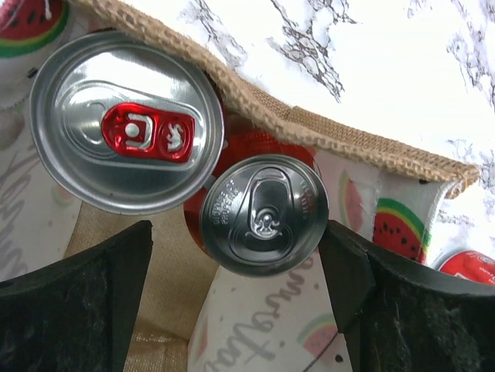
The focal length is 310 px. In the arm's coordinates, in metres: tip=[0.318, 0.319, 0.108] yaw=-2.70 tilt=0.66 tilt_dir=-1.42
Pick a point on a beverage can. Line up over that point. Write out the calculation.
Beverage can: pixel (264, 213)
Spot straight below the gripper: (235, 224)
Offset right in the image ≈ 0.006 m
Offset up in the image ≈ 0.015 m
Image right, in the arm's axes = (cos(yaw), sin(yaw)) = (cos(-2.70), sin(-2.70)) = (-0.904, -0.427)
Image up, in the arm's axes = (-sin(yaw), cos(yaw)) = (0.427, -0.904)
Move = offset right * image right + offset up * image up = 0.006 * (-0.904, -0.427) + 0.015 * (0.427, -0.904) = (0.001, -0.016) m
New position = tip + move = (0.318, 0.319) + (0.001, -0.016) = (0.319, 0.303) m
Length of the move = sqrt(0.001^2 + (-0.016)^2) = 0.016 m
Already lined up (within 0.02 m)? 0.016 < 0.02, so yes
